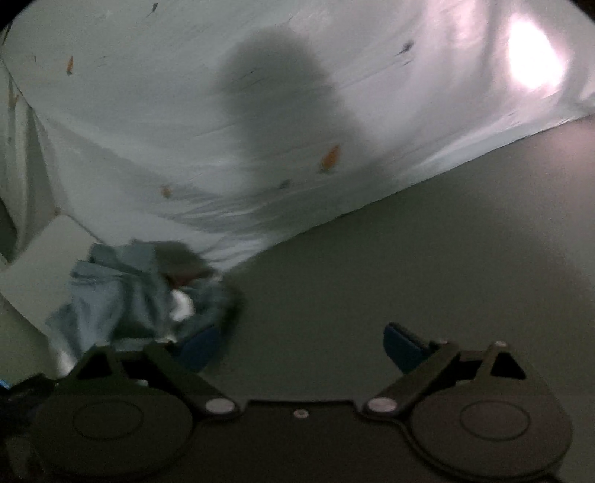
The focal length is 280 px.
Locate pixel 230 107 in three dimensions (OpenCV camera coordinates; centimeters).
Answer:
(-14.0, -30.0, 47.4)

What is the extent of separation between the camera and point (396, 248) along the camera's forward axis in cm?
48.7

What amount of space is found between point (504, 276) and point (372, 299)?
21.5cm

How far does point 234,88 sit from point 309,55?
0.158 metres

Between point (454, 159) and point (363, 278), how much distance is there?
0.308 metres

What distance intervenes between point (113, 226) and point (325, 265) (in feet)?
2.340

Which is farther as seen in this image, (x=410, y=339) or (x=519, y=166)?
(x=519, y=166)

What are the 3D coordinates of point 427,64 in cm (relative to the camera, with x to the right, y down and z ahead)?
(21.5, -33.5, 34.9)

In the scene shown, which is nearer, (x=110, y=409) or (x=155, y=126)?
(x=110, y=409)

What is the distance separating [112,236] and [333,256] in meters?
0.755

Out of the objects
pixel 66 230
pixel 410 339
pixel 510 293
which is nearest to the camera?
pixel 410 339

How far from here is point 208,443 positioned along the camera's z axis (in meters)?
0.044

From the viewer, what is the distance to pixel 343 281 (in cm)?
51.7

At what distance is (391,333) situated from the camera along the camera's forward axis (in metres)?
0.123

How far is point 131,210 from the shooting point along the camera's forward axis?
0.713 m

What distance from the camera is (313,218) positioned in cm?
62.7

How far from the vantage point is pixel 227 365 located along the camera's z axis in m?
0.539

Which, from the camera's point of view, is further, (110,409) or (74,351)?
(74,351)

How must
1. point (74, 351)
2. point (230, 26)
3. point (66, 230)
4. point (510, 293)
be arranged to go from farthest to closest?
point (66, 230) > point (74, 351) > point (230, 26) > point (510, 293)

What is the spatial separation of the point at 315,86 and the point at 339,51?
8.1cm

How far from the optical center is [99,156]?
1.978ft

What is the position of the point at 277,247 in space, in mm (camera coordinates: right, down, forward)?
(-67, -34, 776)

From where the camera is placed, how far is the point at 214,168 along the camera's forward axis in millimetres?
574
